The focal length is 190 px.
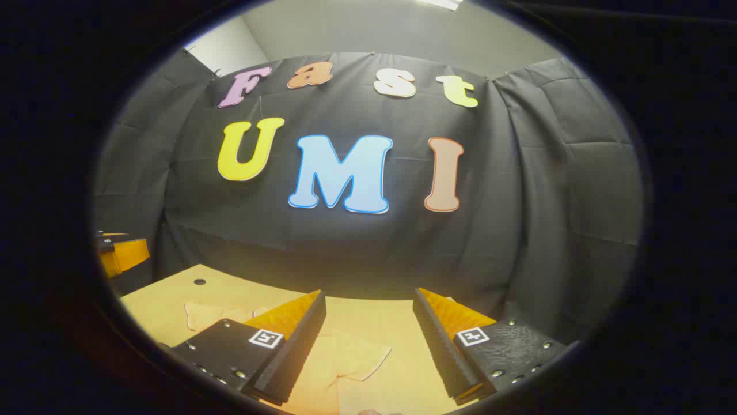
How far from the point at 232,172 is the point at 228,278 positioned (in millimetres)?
491

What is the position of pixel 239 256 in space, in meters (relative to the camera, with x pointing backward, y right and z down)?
(-0.583, -0.515, 0.199)

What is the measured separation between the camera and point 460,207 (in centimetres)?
63.0

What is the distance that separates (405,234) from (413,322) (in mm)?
337

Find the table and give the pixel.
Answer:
[167,305]

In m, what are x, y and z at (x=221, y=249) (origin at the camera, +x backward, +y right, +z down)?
(-0.573, -0.621, 0.179)

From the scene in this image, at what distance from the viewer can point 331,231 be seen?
1.999ft

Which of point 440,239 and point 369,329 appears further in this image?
point 440,239

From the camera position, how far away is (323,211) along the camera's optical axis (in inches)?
24.01

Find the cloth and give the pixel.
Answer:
[213,314]

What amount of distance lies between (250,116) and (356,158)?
1.910 feet

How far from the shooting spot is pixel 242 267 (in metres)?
0.58

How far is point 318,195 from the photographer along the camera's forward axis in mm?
611

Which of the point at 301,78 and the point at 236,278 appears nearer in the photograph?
the point at 236,278

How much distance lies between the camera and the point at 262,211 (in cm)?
60.0

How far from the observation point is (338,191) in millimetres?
610

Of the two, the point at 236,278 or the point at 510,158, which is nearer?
the point at 236,278

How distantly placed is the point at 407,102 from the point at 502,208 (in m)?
0.63

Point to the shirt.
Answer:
(334, 369)

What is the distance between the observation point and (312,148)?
0.61m
